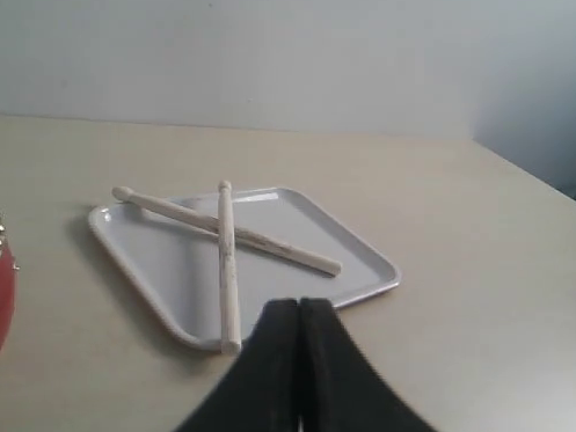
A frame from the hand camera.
**Question:** how about the spot at pixel (272, 250), is it farther than 0.26 meters from the camera
Write 1 for yes and 0 for no.
**Answer:** 1

**Question:** what is the distance from camera to the spot at pixel (342, 129) minus the distance to the spot at pixel (410, 339)
**Answer:** About 0.418 meters

**Question:** If I drew a straight line from the spot at pixel (133, 346) to the spot at pixel (342, 129), how long would it be?
**Answer:** About 0.595 meters

**Question:** Tell me how far it is between the spot at pixel (553, 34) and the spot at pixel (410, 339).
**Answer:** About 0.803 meters

**Question:** Depth ordering question: the spot at pixel (553, 34) in front of the spot at pixel (82, 419) relative to the camera? Write 1 for yes and 0 for no.
**Answer:** 0

